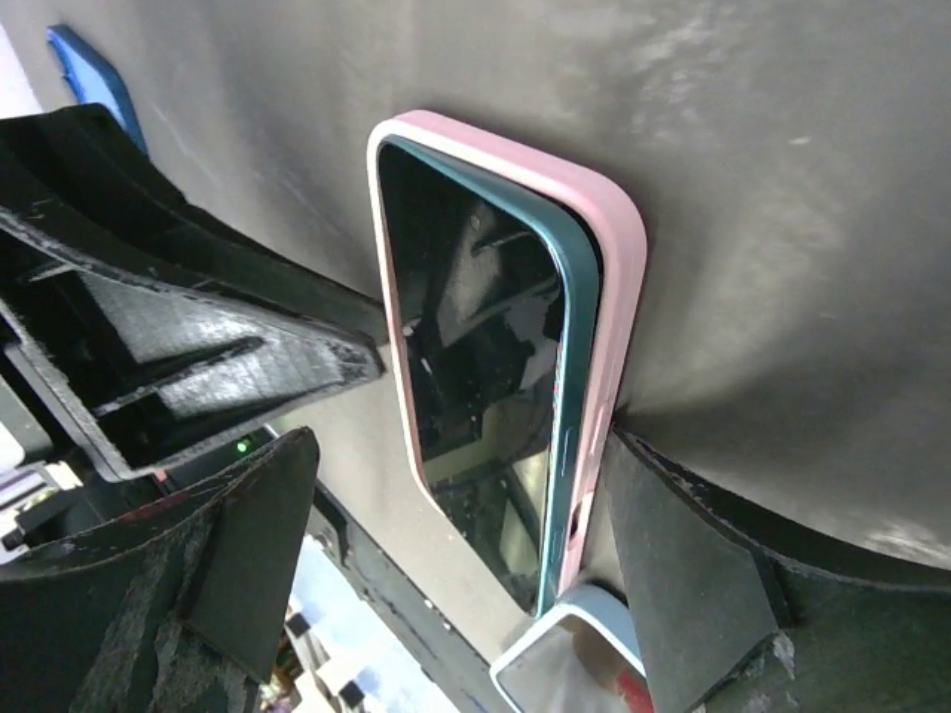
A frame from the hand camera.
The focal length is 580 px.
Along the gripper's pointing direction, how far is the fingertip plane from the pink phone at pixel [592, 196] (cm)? 0.9 centimetres ahead.
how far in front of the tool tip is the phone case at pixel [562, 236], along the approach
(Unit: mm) 5 millimetres along the approach axis.
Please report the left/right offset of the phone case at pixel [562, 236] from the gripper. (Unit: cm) Estimate: 2.0 centimetres right.
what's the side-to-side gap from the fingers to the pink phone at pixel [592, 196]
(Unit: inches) About 1.0 inches right.
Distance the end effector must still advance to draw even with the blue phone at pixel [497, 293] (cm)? The blue phone at pixel [497, 293] is 1.4 centimetres ahead.
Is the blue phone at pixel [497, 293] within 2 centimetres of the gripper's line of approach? nope
